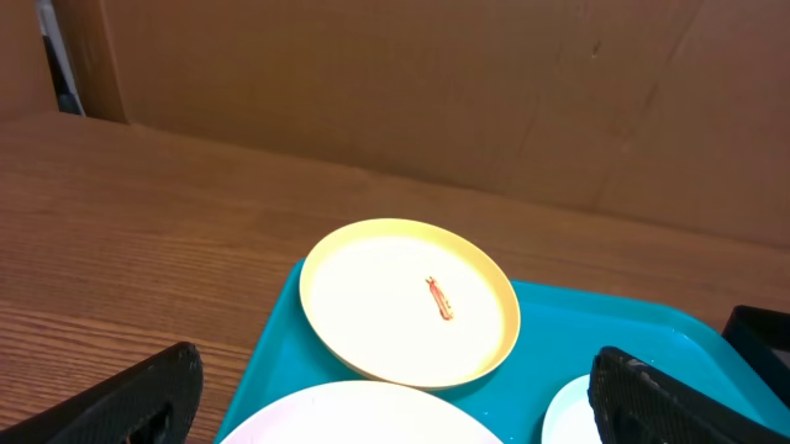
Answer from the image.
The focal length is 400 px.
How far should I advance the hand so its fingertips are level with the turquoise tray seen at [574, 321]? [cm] 22.9
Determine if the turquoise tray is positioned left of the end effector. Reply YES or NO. NO
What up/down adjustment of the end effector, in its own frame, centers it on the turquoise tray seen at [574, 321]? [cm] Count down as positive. 17.8
